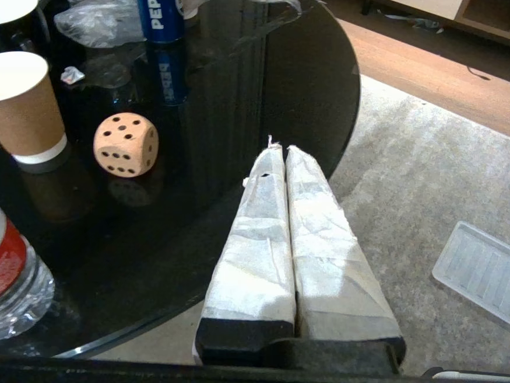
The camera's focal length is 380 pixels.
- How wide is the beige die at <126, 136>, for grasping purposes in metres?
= 0.064
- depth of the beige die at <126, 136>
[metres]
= 0.368
